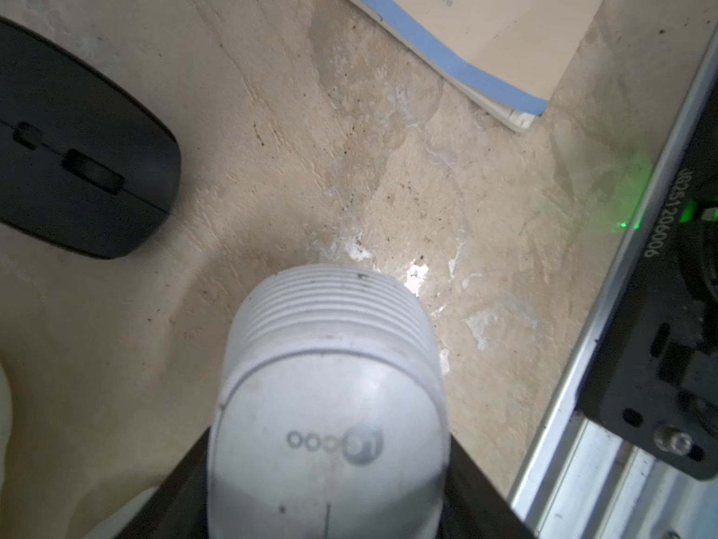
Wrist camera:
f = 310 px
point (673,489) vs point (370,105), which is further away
point (673,489)
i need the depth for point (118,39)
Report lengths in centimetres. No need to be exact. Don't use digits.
eleven centimetres
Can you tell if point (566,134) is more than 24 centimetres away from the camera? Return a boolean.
false
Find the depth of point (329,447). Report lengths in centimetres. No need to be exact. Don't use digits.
six centimetres
